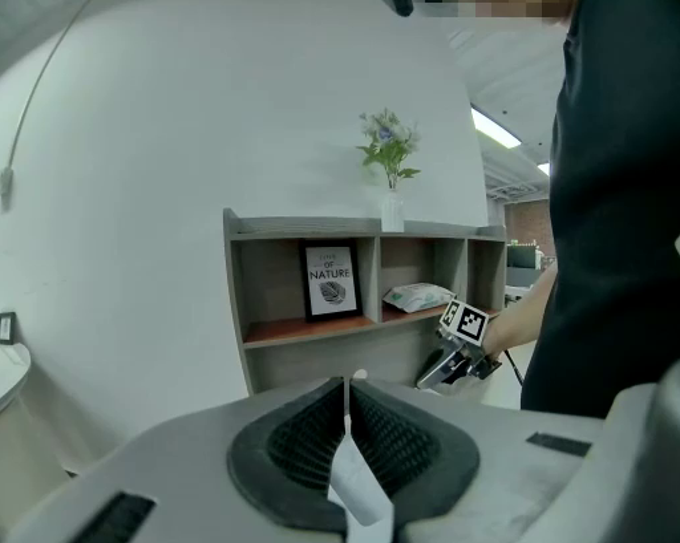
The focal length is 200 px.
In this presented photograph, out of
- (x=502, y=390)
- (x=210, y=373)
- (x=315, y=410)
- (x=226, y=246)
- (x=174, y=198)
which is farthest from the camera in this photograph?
(x=502, y=390)

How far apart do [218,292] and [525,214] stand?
6587mm

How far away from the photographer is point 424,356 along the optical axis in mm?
685

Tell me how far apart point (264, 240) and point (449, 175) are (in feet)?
2.269

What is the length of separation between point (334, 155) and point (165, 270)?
53.1 centimetres

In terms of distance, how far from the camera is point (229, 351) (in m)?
0.462

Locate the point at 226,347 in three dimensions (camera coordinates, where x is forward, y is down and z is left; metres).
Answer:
(0.459, 0.192, 0.294)

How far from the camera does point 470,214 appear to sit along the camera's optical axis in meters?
0.713

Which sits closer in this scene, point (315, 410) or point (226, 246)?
point (315, 410)

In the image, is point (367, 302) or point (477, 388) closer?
point (367, 302)

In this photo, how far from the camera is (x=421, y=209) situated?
62.7 cm

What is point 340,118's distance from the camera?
524 mm

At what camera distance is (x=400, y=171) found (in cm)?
48.7

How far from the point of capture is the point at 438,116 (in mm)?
646

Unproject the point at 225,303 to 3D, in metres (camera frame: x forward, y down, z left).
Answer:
(0.456, 0.076, 0.284)

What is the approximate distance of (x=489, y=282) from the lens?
682 millimetres

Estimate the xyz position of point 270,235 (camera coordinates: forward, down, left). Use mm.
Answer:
(368, -68, 132)

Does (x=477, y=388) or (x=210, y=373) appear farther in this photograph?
(x=477, y=388)

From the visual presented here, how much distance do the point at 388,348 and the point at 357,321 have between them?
0.767 feet

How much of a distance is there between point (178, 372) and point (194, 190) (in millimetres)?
469

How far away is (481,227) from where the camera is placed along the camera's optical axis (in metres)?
0.700

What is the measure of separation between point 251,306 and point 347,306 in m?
0.246

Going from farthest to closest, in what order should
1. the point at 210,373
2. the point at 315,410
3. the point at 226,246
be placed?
the point at 210,373 → the point at 226,246 → the point at 315,410
